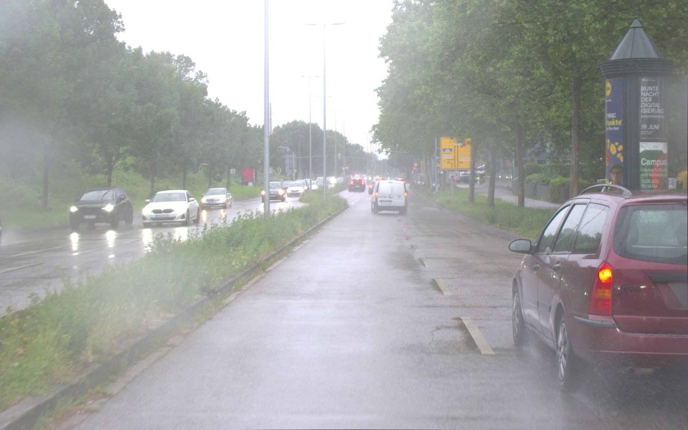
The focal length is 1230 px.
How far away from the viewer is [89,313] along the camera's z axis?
9805mm

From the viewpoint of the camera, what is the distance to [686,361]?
7.55m

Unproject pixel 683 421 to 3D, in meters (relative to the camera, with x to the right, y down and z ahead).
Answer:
(2.15, 1.32, 7.73)

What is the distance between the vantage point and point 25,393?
7685mm

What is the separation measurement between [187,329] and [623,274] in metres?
5.69

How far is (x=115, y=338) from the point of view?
32.2ft

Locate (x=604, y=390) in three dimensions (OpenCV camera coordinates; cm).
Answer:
(164, 112, 769)

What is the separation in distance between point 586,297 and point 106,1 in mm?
58052

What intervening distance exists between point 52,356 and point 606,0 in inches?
1109

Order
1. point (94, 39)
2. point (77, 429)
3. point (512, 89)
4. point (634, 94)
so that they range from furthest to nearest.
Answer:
point (94, 39) → point (512, 89) → point (634, 94) → point (77, 429)

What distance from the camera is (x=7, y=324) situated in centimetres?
1114

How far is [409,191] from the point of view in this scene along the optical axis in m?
63.5

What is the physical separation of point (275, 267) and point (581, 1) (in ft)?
55.4

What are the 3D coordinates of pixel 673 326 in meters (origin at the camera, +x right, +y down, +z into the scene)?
(2.07, 0.72, 7.64)

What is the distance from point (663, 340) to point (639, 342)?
19 centimetres

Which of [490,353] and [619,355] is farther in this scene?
[490,353]

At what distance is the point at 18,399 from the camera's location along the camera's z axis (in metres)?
7.55

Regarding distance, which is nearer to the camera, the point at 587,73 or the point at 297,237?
the point at 297,237

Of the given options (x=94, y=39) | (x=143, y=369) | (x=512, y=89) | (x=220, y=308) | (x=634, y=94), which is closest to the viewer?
(x=143, y=369)

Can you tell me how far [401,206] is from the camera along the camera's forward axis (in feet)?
208

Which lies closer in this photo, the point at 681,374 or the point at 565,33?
the point at 681,374

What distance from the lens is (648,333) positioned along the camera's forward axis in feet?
25.0

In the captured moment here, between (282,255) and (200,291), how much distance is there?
955 centimetres
